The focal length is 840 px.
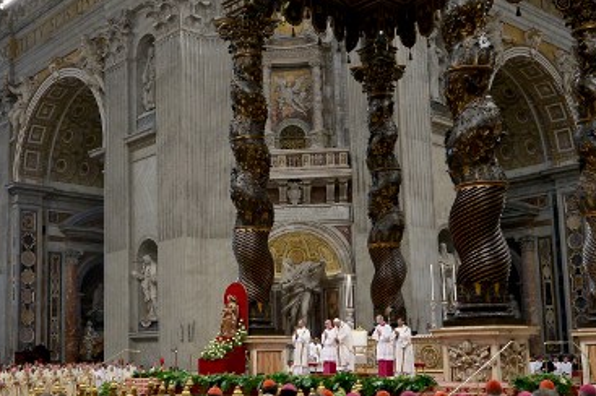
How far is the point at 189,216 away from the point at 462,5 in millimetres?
11757

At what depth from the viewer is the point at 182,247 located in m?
19.4

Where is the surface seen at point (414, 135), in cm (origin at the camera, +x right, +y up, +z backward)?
(268, 143, -1999)

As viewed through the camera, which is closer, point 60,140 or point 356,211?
point 356,211

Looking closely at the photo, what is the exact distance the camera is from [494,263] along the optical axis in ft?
28.6

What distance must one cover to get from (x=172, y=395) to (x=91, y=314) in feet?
57.9

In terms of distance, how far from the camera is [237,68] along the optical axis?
1142 centimetres

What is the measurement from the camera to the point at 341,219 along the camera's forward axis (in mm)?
19669

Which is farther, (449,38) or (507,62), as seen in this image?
(507,62)

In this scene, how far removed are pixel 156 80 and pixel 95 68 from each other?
135 inches

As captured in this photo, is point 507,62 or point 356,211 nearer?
point 356,211

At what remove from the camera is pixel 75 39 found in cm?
2415

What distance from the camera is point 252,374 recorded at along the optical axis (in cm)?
1121

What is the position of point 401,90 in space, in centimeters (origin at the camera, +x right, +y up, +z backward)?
(240, 251, -2021)

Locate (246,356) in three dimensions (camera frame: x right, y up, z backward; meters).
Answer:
(-0.71, -2.15, -11.22)

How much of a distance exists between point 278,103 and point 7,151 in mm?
10404

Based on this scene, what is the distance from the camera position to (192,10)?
2052 cm

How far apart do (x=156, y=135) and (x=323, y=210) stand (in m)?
4.58

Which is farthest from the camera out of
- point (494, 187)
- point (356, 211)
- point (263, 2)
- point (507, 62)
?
point (507, 62)

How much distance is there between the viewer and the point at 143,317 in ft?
67.4

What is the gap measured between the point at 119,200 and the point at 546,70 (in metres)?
13.3

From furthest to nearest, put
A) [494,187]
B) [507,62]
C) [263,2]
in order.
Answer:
1. [507,62]
2. [263,2]
3. [494,187]

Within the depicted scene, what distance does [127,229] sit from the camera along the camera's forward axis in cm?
2115
